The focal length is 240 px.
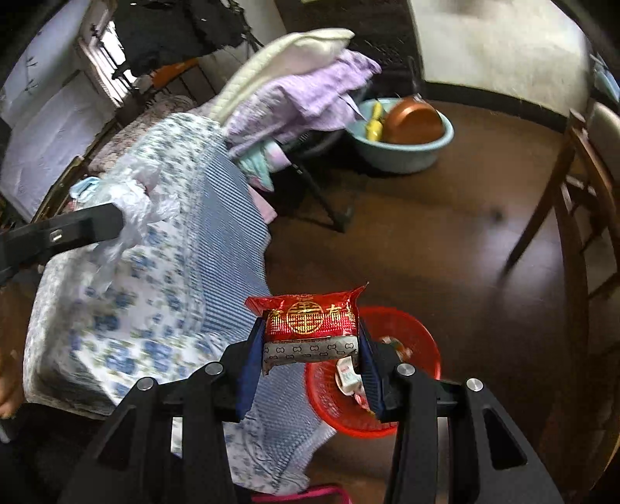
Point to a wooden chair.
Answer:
[581, 202]

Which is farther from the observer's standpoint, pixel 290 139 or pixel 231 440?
pixel 290 139

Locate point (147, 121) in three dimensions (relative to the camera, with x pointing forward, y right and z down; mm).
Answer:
(1060, -1050, -922)

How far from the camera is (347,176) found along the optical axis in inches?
32.12

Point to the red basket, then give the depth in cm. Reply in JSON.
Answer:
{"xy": [411, 330], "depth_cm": 35.1}

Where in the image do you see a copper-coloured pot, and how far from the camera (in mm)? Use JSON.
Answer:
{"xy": [415, 122], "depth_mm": 585}

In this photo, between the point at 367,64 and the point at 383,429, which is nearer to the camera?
the point at 383,429

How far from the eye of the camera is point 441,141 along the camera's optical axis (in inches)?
22.68

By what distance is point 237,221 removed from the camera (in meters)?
0.493

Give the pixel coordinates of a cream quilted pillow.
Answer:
(291, 58)

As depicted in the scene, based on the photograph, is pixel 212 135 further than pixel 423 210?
No

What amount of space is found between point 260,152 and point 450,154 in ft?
2.333

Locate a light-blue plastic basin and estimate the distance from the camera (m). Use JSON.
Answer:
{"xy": [403, 151], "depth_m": 0.607}

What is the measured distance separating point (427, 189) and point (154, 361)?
797 mm

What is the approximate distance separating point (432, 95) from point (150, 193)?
1.397m

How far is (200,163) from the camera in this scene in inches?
15.74

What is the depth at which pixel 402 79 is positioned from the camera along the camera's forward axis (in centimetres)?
76.1

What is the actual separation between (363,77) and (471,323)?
75.0 cm

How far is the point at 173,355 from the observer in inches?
5.97

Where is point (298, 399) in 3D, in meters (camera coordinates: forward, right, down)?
(0.292, -0.016, 0.186)

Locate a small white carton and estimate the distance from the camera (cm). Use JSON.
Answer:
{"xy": [347, 374], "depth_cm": 39.4}

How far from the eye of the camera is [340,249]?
2.190 feet

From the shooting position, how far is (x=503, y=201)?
1.854ft
